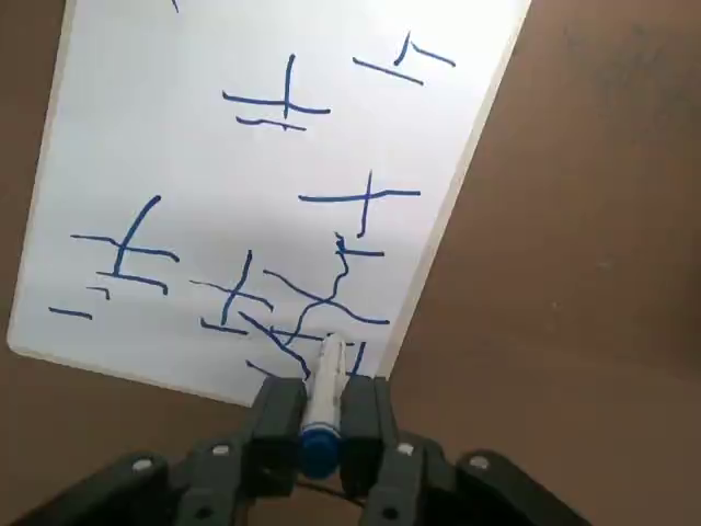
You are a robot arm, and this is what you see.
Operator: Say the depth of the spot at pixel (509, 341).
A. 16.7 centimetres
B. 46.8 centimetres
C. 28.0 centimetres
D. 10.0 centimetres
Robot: C
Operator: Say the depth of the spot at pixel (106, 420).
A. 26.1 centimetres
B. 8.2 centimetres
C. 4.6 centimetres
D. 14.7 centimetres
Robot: A
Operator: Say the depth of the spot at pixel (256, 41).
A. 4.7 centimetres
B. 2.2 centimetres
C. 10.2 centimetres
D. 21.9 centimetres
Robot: D
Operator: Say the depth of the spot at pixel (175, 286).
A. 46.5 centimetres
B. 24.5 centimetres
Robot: B
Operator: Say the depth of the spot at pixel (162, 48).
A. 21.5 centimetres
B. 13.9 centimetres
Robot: A
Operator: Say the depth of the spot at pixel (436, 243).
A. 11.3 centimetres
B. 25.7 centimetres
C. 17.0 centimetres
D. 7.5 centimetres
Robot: B
